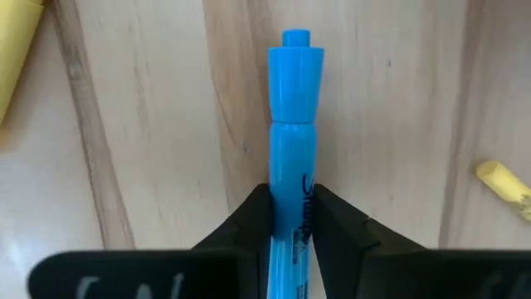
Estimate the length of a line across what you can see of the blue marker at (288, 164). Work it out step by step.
Actual size ≈ 1.5 cm
Edge pixels: (269, 164), (314, 164)
Size in the image = 314 - 269 = 45 px
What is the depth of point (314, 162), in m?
0.091
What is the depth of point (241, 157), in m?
0.109
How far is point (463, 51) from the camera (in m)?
0.099
